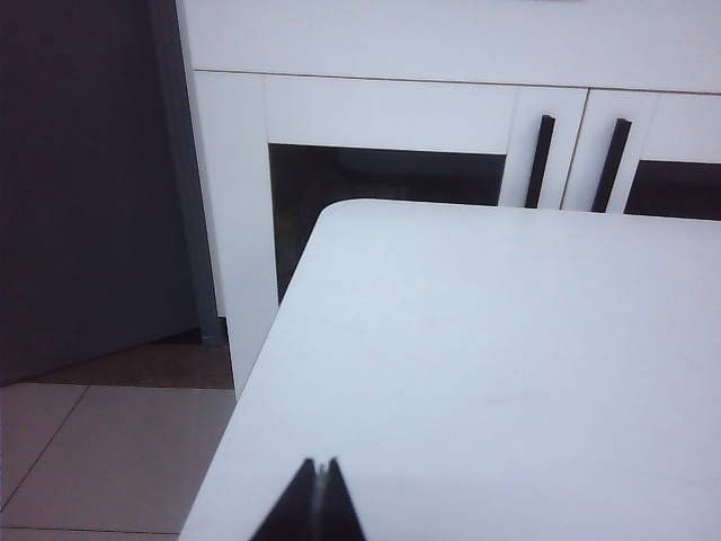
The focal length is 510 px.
Camera-to-spot at pixel 277,193 range, in meters? 0.584 m.
Tell me the distance from the viewpoint to the white table at pixel 473,372. [meters] 0.305 m.
Compare the depth of the spot at pixel 59,337 and the spot at pixel 619,182. Which is farther? The spot at pixel 59,337.
The spot at pixel 659,131 — depth, in meters? 0.530 m.
From this vantage point, how far off is the spot at pixel 506,301, in meters? 0.375 m.
Please compare the spot at pixel 201,352 and the spot at pixel 572,338 and say which is nearer to the camera. The spot at pixel 572,338.
If you stretched a string from the white table at pixel 473,372 straight to the spot at pixel 659,131, how long would it be, in meters? 0.385 m.
